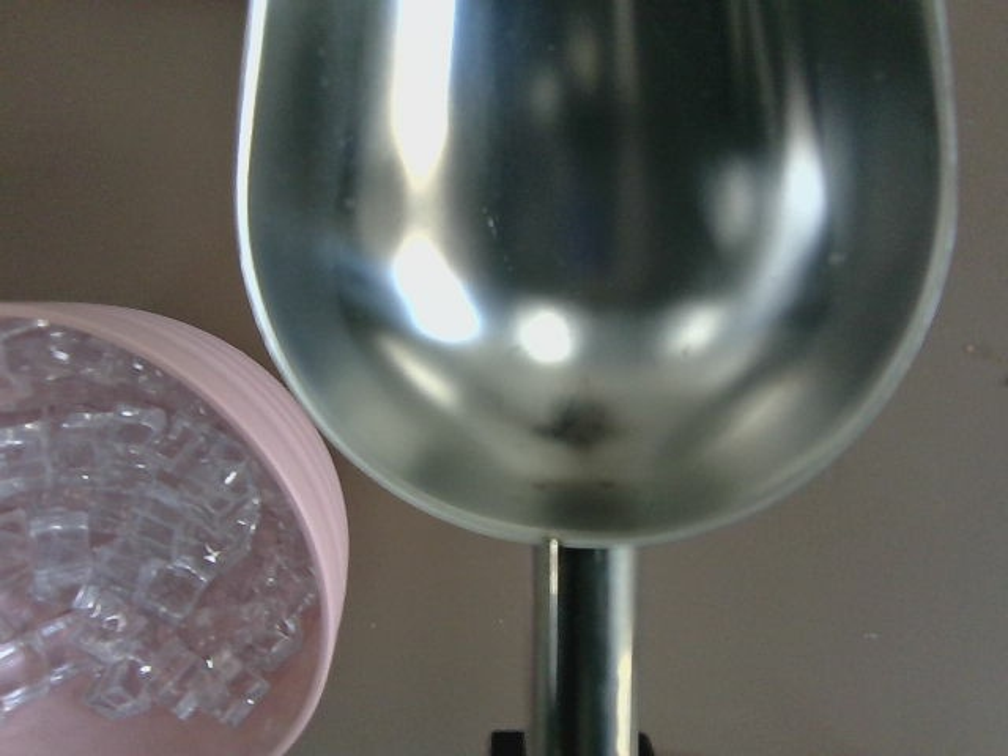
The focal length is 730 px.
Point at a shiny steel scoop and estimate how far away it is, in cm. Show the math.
Pixel: (596, 263)
Endpoints: (285, 377), (900, 377)
Apparent size = 900 - 285 = 615 px
Actual size: about 10.9 cm
Distance = focal length * actual size / apparent size = 730 * 10.9 / 615 = 12.9 cm
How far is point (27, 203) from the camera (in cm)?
31.9
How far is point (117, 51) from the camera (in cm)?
29.3
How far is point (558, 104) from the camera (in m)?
0.135
